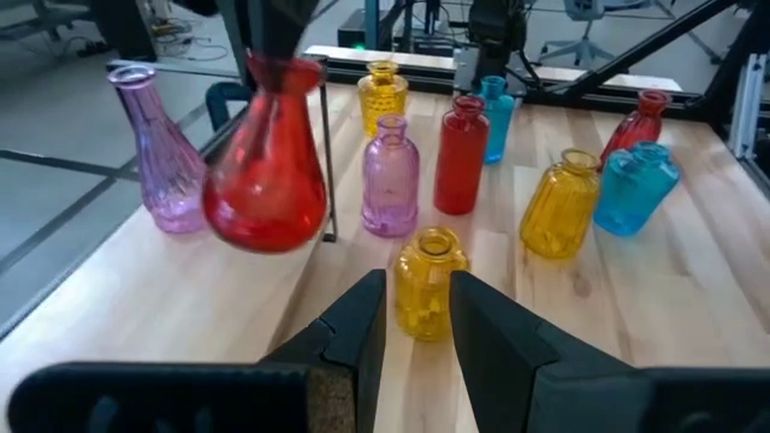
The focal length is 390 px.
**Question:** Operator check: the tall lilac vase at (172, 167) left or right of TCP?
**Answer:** Left.

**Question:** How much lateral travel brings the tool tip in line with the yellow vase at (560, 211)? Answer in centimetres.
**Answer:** Right: 15.8 cm.

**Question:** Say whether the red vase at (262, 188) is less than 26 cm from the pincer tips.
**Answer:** Yes.

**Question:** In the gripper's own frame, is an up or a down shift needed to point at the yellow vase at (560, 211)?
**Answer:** Down.

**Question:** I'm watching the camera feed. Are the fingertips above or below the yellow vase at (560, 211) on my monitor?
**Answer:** Below.

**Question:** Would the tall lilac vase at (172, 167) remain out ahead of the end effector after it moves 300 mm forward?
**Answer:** No.

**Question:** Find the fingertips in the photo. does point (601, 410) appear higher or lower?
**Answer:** Lower.

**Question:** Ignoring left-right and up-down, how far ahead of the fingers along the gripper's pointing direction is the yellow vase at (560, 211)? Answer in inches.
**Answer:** 10.4 in.

